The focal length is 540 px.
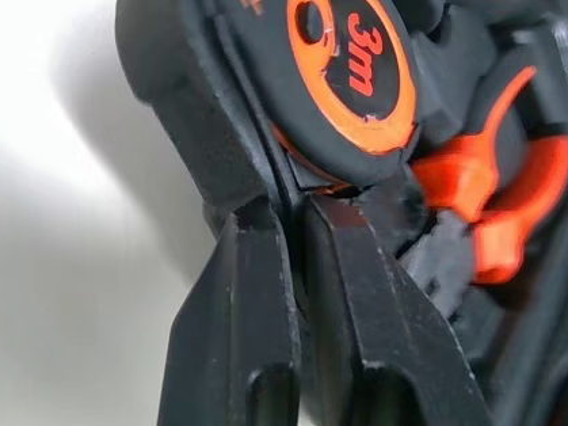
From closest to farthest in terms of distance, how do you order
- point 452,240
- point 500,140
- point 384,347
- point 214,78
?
point 384,347 < point 214,78 < point 452,240 < point 500,140

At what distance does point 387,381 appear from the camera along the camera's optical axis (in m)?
0.06

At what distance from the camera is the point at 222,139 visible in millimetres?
93

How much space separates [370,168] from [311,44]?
2.8cm

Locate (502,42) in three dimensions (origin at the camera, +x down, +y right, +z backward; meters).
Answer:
(-0.061, 0.078, -0.192)

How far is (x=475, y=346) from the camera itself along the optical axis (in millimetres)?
150

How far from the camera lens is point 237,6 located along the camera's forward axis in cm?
9.4

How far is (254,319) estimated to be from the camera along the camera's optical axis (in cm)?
6.6

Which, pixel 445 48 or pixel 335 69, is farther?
pixel 445 48

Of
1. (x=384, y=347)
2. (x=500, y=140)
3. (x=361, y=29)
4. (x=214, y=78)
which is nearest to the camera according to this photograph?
(x=384, y=347)

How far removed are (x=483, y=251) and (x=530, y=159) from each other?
0.06 m

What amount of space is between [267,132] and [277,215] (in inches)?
0.58

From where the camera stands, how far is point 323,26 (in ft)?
0.36

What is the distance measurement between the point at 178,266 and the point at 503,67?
12.8 centimetres

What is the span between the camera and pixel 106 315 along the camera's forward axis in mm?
121

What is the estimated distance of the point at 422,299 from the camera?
0.231 ft

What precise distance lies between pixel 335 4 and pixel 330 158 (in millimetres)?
36

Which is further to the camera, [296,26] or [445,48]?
[445,48]

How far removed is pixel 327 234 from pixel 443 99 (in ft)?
0.28

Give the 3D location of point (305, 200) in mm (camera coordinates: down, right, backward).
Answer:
(-2, 4, -97)

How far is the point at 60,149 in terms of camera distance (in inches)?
5.18

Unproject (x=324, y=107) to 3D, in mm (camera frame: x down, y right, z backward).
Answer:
(-21, 8, -105)

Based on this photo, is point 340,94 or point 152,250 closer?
point 340,94
